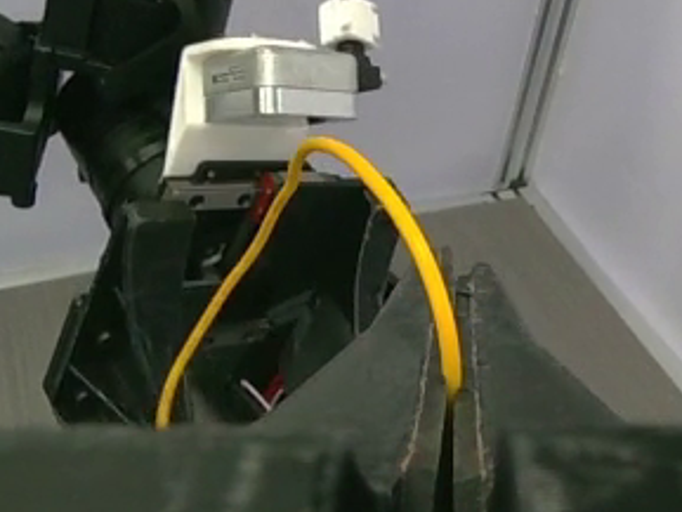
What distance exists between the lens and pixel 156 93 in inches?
15.18

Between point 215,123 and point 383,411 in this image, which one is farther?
point 215,123

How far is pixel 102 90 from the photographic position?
0.39 m

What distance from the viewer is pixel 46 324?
2.788 ft

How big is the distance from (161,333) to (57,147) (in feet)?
1.96

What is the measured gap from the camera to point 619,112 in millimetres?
915

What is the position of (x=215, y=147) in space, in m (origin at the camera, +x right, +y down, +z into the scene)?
(-0.044, -0.039, 0.337)

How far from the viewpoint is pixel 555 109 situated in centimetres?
102.4

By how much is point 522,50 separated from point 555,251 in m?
0.23

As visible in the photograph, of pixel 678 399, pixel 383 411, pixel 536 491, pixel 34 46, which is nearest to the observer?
pixel 536 491

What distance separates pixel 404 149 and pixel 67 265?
14.45 inches

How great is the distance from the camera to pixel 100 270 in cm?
33.0

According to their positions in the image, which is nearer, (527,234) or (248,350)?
(248,350)

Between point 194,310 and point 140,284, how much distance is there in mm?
47

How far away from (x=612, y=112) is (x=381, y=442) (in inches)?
35.76

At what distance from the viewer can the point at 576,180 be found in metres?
1.01

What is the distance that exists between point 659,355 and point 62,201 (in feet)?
1.96

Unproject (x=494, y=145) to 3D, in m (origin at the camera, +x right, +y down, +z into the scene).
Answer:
(0.182, -0.132, 1.079)

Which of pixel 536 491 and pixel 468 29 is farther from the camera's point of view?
pixel 468 29

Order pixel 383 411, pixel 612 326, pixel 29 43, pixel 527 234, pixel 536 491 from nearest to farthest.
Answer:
1. pixel 536 491
2. pixel 383 411
3. pixel 29 43
4. pixel 612 326
5. pixel 527 234

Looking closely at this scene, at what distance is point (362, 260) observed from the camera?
377 mm

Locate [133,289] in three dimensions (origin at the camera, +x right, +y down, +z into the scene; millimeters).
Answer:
(-68, 10, 320)

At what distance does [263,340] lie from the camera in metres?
0.40
